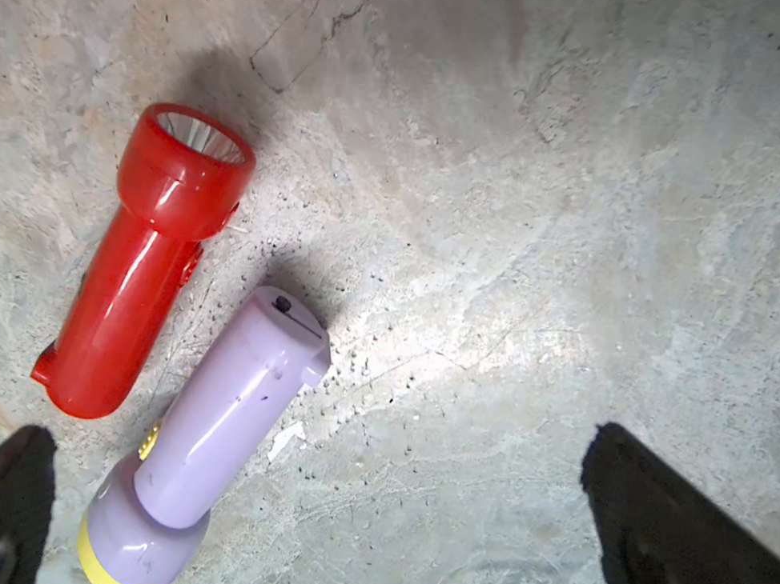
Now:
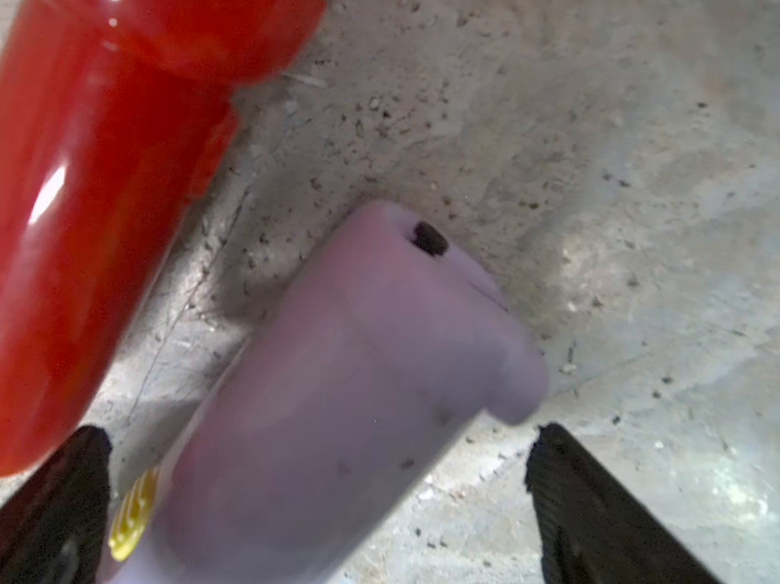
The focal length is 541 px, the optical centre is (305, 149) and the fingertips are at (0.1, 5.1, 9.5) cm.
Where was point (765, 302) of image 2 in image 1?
[449, 337]
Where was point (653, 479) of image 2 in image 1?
[413, 434]
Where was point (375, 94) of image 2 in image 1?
[269, 236]
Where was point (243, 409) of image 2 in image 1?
[201, 381]
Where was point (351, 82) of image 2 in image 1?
[258, 230]
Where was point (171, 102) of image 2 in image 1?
[174, 248]
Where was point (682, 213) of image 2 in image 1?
[407, 294]
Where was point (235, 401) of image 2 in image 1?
[195, 384]
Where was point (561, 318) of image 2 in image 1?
[360, 345]
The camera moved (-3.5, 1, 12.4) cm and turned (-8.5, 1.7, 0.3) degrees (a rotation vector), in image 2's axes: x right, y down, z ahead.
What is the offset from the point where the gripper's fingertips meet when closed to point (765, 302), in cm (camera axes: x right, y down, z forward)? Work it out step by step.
In image 1: (449, 337)
Lens distortion: small
Without the rotation = (449, 337) rotated by (8.5, -1.7, -0.3) degrees = (427, 249)
Shift in x = 427 − 765 = -338 px
Pixels from centre = 427 − 305 = 122 px
Depth = (focal length × move right − pixels from centre × move ahead) / shift = (541 × (-3.5) − 122 × 12.4) / (-338) = (-1893.5 − 1512.8) / (-338) = -3406.3 / (-338) = 10.1 cm
Right of the camera ≈ 8.6 cm
Down from the camera ≈ 2.7 cm
From the fingertips = (right, down, depth) − fingertips = (8.6, 2.7, 10.1) − (0.1, 5.1, 9.5) = (8.5, -2.4, 0.6) cm
If I closed now, would that point be between the fingertips? no
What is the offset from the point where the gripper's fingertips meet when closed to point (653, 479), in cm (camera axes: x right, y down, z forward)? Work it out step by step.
In image 1: (413, 434)
Lens distortion: small
Without the rotation = (413, 434) rotated by (8.5, -1.7, -0.3) degrees = (391, 337)
Shift in x = 391 − 653 = -262 px
Pixels from centre = 391 − 305 = 86 px
Depth = (focal length × move right − pixels from centre × move ahead) / shift = (541 × (-3.5) − 86 × 12.4) / (-262) = (-1893.5 − 1066.4) / (-262) = -2959.9 / (-262) = 11.3 cm
Right of the camera ≈ 7.3 cm
Down from the camera ≈ 6.5 cm
From the fingertips = (right, down, depth) − fingertips = (7.3, 6.5, 11.3) − (0.1, 5.1, 9.5) = (7.2, 1.4, 1.8) cm
If I closed now, would that point be between the fingertips? no
